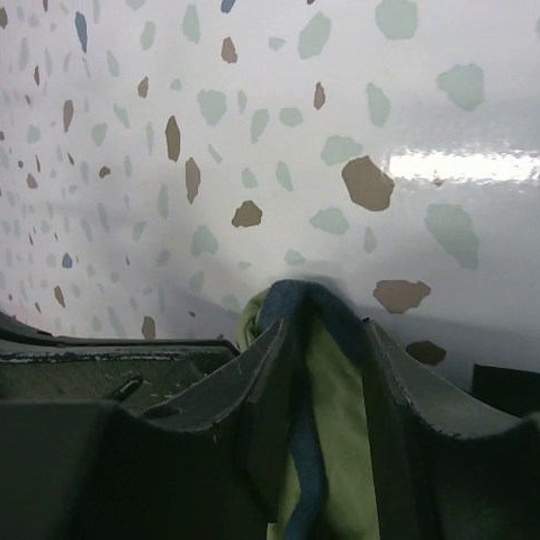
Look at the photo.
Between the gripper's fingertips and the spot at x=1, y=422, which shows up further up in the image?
The gripper's fingertips are further up in the image.
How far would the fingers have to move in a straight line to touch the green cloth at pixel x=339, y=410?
The fingertips are 1.4 in from the green cloth at pixel x=339, y=410.
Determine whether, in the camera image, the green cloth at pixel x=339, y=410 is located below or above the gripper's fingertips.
In the camera image, the green cloth at pixel x=339, y=410 is below the gripper's fingertips.
